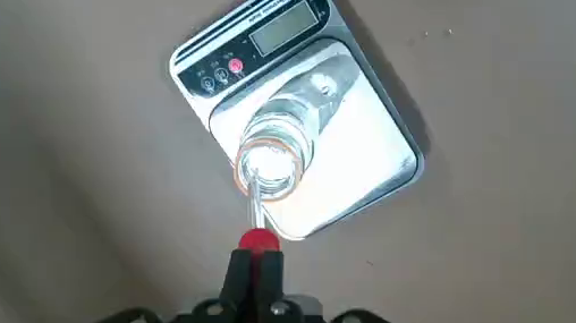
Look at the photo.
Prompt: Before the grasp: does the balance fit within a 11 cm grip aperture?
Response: No.

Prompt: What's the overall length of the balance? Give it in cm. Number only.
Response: 20.3

